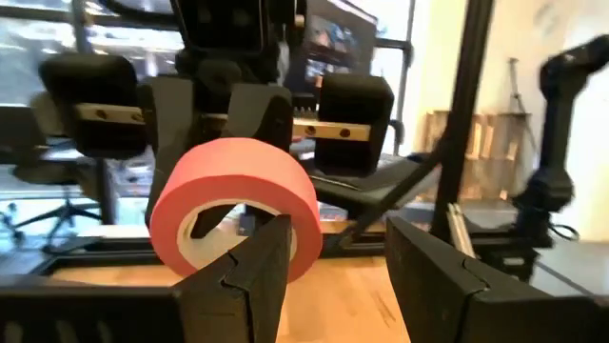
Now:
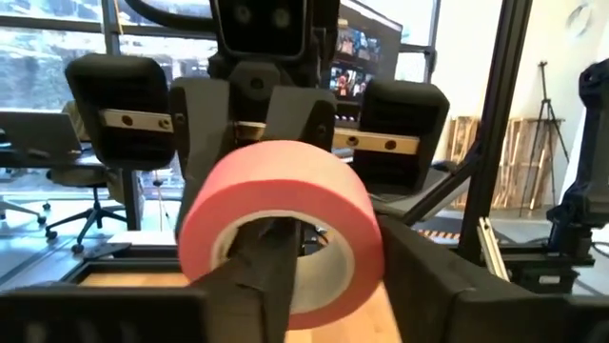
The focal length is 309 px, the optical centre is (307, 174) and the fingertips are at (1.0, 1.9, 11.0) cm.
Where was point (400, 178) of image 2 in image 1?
[355, 162]
